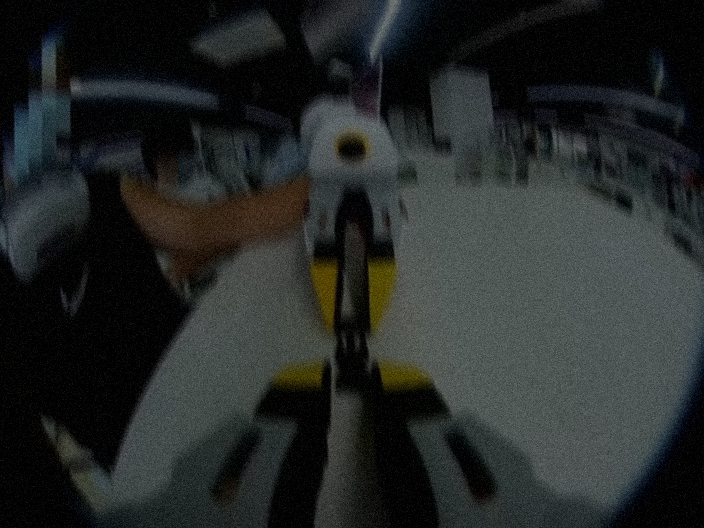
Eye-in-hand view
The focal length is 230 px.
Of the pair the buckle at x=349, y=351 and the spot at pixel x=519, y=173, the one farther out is the spot at pixel x=519, y=173.
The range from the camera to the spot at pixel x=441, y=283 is 197 mm.
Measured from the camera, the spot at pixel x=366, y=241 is 184 mm away.
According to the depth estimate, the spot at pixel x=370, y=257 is 171 mm from the camera.
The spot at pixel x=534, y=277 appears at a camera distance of 177 mm.
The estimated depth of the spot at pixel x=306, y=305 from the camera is 194 mm.
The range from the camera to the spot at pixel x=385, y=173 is 175 mm.
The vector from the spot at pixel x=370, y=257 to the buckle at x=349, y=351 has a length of 70 mm.
